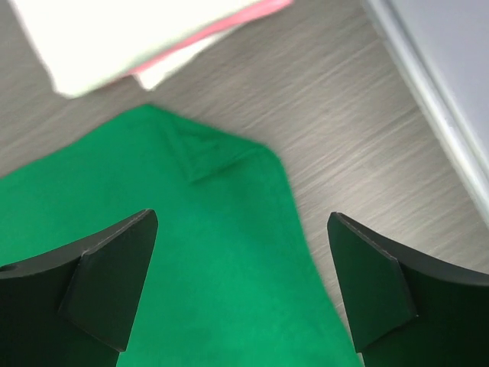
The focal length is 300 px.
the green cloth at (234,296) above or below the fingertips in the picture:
below
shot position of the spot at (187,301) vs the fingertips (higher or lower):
lower
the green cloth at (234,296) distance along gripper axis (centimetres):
3.6
